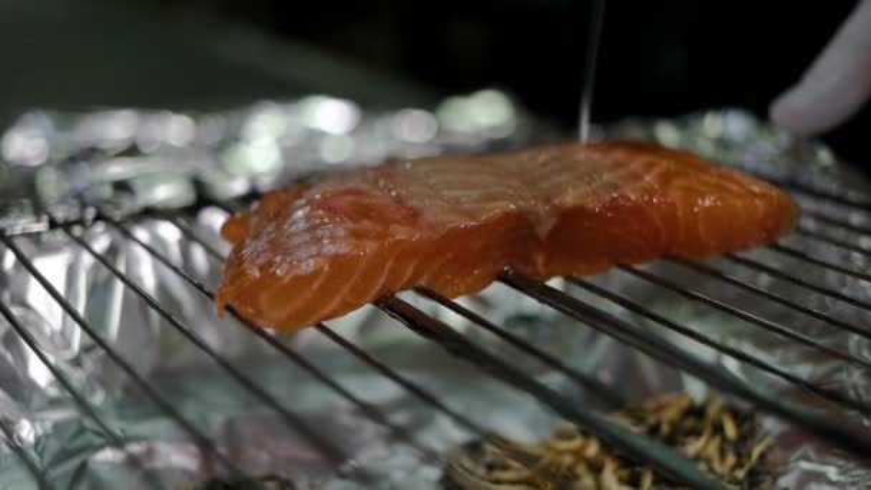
The longest measurement of the salmon fillet at column 483, row 224 is around 14.0cm.
From the lens, the salmon fillet at column 483, row 224 is about 33.4cm away.
